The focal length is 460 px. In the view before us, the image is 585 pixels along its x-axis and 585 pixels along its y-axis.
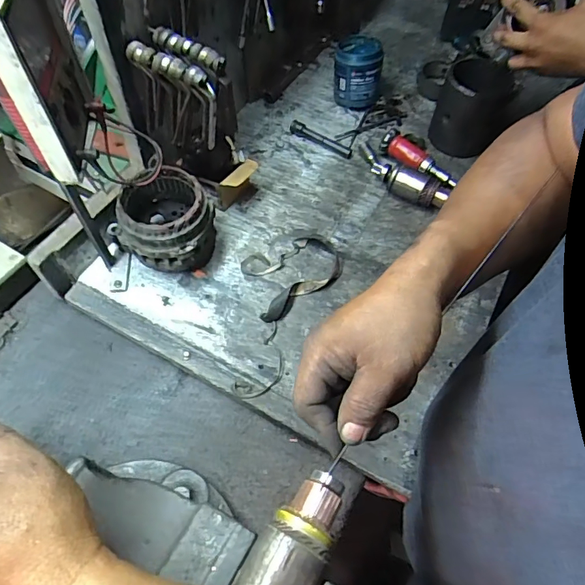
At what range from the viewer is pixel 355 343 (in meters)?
0.306

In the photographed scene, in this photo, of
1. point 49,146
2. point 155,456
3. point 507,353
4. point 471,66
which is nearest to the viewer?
point 507,353

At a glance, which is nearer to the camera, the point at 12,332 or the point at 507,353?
the point at 507,353

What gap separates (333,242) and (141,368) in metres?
0.359

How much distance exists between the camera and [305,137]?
2.881ft

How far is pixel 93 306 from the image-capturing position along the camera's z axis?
691mm

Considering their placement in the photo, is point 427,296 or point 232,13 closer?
point 427,296

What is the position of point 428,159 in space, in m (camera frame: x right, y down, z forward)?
(0.240, -0.235, 0.812)

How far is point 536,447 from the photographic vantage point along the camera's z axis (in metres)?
0.300

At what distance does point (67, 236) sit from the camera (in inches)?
25.71

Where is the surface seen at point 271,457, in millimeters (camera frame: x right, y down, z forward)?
(-27, 219, 610)

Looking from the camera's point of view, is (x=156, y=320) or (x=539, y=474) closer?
(x=539, y=474)

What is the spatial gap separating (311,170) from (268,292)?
0.272 metres

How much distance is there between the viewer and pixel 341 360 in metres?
0.310

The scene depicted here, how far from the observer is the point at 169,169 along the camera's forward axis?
0.661 m

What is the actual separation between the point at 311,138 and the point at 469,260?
0.606 metres

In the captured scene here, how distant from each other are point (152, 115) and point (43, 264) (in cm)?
26.1

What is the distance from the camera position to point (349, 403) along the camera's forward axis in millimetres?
311

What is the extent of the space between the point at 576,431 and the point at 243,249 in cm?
55.5

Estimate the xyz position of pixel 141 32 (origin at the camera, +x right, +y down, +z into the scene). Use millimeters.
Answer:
(-192, -330, 584)

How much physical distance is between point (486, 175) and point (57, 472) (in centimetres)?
38.6

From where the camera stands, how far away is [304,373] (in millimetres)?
320

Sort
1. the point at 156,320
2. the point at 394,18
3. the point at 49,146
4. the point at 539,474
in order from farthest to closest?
the point at 394,18 > the point at 156,320 > the point at 49,146 > the point at 539,474
